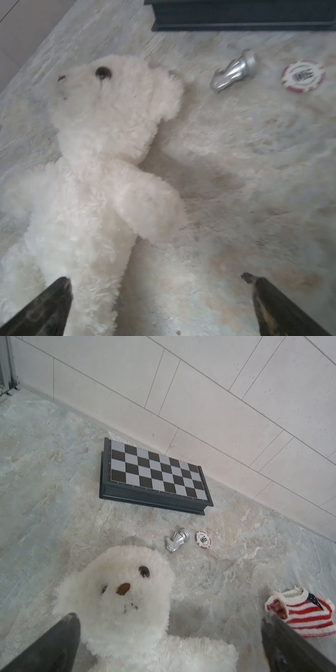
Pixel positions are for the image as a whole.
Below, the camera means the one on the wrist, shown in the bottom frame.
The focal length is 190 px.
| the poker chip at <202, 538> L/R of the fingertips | right |
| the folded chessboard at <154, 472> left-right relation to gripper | left |
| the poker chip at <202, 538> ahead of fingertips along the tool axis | 28.8 centimeters |
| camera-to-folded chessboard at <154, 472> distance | 40.6 centimeters |
